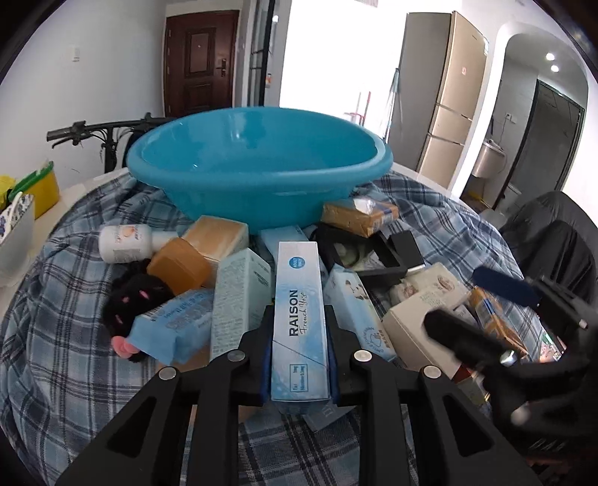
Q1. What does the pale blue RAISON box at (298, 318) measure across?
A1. 0.022 metres

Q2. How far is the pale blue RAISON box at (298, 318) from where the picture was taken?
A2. 0.097 metres

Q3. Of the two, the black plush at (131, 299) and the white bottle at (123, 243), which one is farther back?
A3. The white bottle

